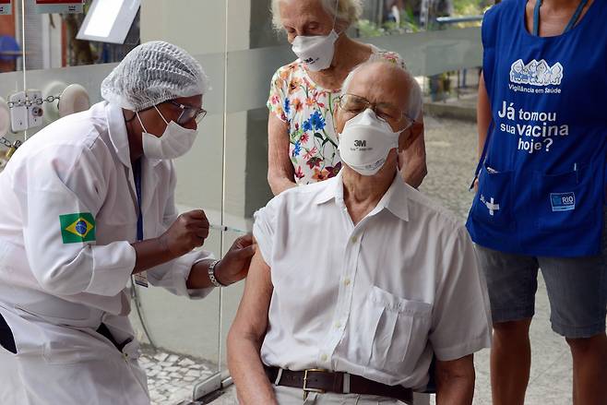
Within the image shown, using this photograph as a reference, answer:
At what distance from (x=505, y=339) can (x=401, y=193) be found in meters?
1.06

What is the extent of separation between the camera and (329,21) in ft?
9.52

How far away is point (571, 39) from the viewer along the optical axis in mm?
2605

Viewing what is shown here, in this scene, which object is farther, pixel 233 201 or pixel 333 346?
pixel 233 201

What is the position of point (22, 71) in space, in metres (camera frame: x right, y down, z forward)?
(-0.78, -0.36, 2.54)

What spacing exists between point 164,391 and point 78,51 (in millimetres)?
1353

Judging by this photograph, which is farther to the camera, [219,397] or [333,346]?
[219,397]

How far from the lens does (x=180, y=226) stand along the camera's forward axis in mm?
2197

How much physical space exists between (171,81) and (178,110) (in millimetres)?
76

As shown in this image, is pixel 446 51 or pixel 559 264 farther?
pixel 446 51

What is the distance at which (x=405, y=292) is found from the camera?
2059 mm

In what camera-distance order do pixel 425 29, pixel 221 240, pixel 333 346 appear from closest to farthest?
1. pixel 333 346
2. pixel 221 240
3. pixel 425 29

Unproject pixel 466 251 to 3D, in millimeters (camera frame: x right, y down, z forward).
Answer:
(369, 111, 2078)

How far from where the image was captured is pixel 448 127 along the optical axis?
709 centimetres

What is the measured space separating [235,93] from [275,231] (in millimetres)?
1432

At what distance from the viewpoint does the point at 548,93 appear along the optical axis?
2.62 m

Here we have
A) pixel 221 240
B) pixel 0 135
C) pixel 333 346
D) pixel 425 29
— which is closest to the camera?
pixel 333 346

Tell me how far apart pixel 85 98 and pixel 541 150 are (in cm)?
135

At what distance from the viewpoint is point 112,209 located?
2.24 m

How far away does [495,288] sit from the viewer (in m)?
2.87

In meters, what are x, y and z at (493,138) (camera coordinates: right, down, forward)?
(0.58, -0.20, 2.81)

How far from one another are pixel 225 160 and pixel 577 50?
4.65 feet

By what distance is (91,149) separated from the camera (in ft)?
7.03
